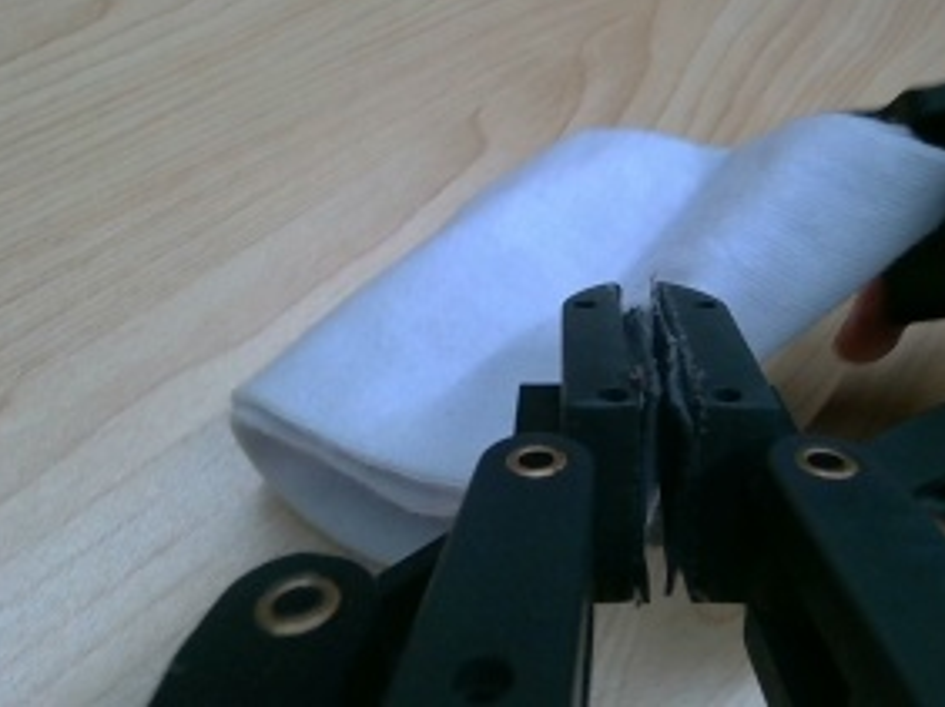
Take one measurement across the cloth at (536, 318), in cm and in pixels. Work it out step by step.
Physical size ≈ 12.4 cm
Edge pixels: (262, 469), (891, 124)
Size in pixels = √((891 − 262)² + (469 − 124)²) = 717 px
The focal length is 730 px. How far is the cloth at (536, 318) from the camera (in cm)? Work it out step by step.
Distance = focal length × physical size ÷ size in pixels = 730 × 12.4 ÷ 717 = 12.6 cm
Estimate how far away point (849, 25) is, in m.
0.309
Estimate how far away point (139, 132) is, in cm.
18.1
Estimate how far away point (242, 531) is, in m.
0.134
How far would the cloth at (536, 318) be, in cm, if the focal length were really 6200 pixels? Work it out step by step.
Distance = focal length × physical size ÷ size in pixels = 6200 × 12.4 ÷ 717 = 107.2 cm
